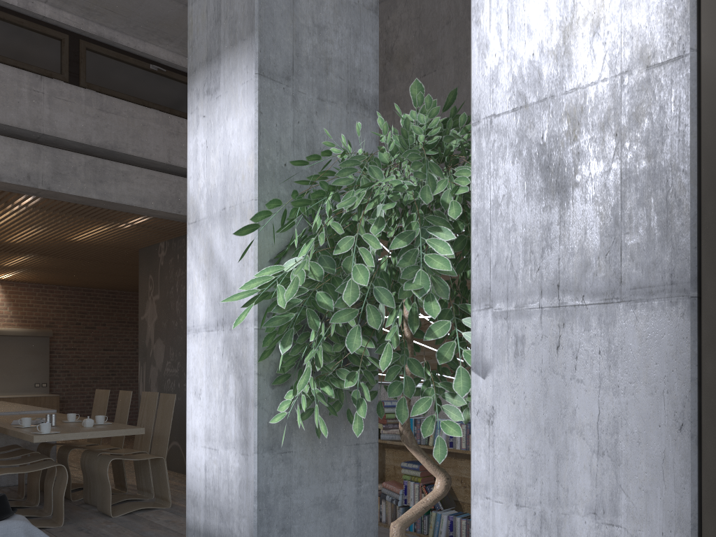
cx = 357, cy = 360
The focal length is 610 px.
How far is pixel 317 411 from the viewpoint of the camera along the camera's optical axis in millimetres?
1441

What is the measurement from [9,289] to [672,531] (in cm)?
1453

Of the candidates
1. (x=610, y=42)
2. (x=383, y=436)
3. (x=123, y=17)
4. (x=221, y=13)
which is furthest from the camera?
(x=123, y=17)

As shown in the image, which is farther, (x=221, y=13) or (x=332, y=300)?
(x=221, y=13)

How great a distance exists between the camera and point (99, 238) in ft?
28.0

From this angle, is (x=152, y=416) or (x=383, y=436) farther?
(x=152, y=416)

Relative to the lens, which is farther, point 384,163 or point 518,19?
point 384,163

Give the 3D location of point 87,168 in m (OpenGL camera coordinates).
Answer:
(-2.84, 2.03, -6.44)

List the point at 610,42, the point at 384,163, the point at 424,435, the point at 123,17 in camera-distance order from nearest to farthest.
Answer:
the point at 610,42 → the point at 424,435 → the point at 384,163 → the point at 123,17

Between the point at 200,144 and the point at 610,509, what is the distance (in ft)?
5.35

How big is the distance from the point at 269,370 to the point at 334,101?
889mm

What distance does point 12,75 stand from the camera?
5958 millimetres

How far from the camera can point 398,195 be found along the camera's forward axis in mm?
1312

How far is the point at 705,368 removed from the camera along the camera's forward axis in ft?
2.92

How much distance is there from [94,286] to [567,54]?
1427 centimetres

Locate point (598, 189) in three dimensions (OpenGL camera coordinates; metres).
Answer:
(0.40, 0.28, -1.01)

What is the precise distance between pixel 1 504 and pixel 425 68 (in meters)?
5.03

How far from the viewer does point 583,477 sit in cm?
103

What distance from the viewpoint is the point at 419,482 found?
17.7ft

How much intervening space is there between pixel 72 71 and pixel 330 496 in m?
6.38

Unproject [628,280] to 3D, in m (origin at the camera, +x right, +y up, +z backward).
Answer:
(0.43, 0.13, -0.98)

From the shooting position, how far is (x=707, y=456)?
889mm

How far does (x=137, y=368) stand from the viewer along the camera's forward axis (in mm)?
14929
